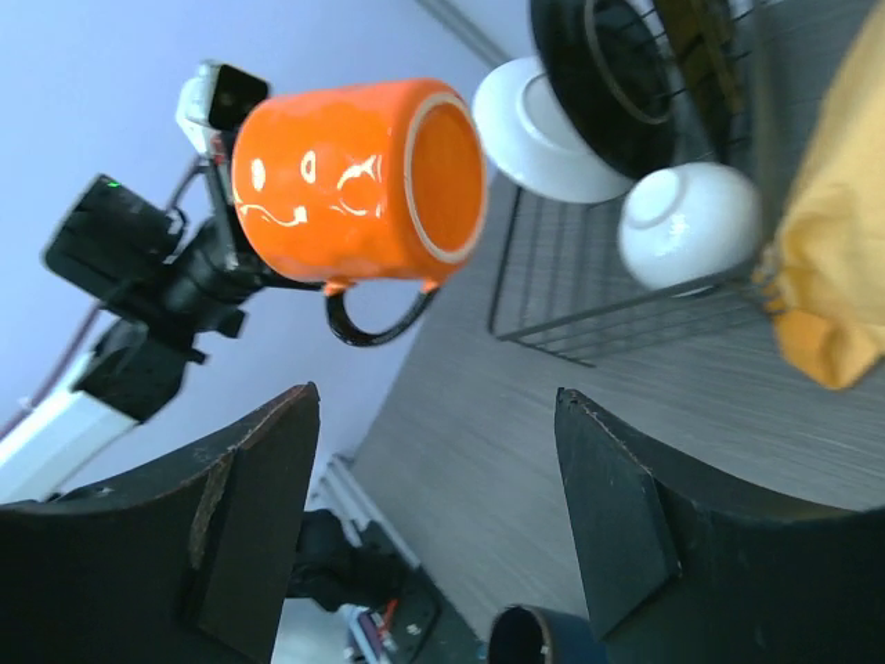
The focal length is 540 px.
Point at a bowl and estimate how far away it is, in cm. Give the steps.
Position in the image: (689, 222)
Edges: (618, 227), (761, 227)
Size in the image = 761 - 618 = 143 px
True size ≈ 11.3 cm
Depth = focal length · true size / size in the image = 540 · 11.3 / 143 = 42.7 cm
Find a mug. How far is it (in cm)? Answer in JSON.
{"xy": [360, 180], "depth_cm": 20.2}
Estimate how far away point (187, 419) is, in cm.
79.5
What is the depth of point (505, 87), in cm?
55.5
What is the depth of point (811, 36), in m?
0.493
